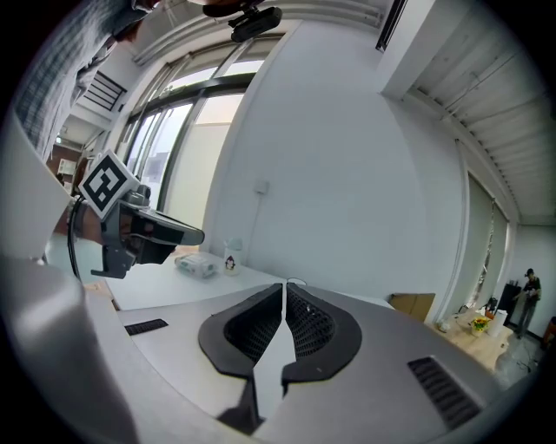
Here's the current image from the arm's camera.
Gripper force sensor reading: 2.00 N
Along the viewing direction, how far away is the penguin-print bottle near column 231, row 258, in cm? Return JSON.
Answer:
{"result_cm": 57.0}
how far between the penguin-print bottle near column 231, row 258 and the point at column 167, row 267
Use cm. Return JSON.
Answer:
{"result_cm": 30.6}
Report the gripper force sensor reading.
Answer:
The gripper force sensor reads 2.00 N.
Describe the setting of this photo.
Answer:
An indoor room with white walls and large windows
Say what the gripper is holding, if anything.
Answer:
Nothing visible
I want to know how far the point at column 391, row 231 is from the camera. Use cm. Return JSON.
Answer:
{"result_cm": 72.7}
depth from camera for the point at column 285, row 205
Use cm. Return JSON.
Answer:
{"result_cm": 80.7}
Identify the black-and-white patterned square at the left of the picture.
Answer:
It is a square fiducial marker, attached to another gripper-like device.
